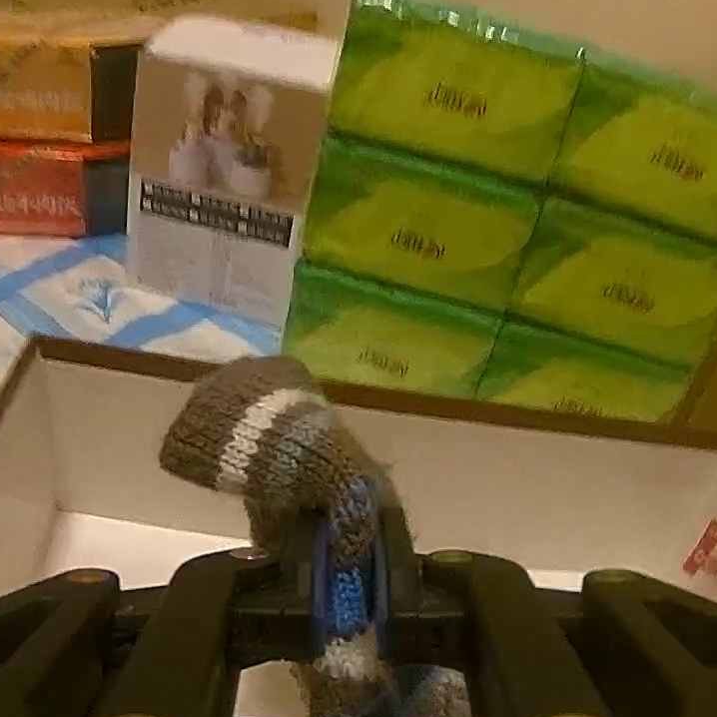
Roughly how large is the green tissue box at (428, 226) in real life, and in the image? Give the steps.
Real span ≈ 12.8 cm
Edges: (312, 195), (522, 252)
Span in the image = √((522 − 312)² + (252 − 195)²) = 218 px
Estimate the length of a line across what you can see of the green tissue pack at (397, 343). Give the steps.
Real span ≈ 12.7 cm
Edges: (290, 313), (483, 368)
Span in the image = √((483 − 290)² + (368 − 313)²) = 201 px
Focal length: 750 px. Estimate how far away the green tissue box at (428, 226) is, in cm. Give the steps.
Distance from the camera = focal length × real span ÷ span in the image = 750 × 12.8 ÷ 218 = 44.0 cm
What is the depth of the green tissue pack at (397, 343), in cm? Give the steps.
Distance from the camera = focal length × real span ÷ span in the image = 750 × 12.7 ÷ 201 = 47.4 cm
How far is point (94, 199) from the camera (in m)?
0.556
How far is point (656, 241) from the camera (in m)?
0.408
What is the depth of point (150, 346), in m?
0.490
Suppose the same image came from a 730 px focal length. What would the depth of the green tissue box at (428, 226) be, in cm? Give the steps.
Distance from the camera = focal length × real span ÷ span in the image = 730 × 12.8 ÷ 218 = 42.9 cm
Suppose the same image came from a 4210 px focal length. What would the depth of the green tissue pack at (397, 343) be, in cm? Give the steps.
Distance from the camera = focal length × real span ÷ span in the image = 4210 × 12.7 ÷ 201 = 266.0 cm
